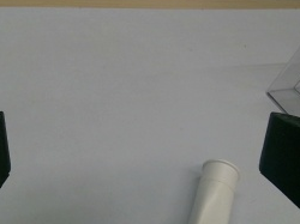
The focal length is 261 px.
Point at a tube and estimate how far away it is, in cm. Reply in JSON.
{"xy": [210, 213], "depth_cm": 15.9}
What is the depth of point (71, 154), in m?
0.20
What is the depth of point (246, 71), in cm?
31.9
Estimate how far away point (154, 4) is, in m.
0.45
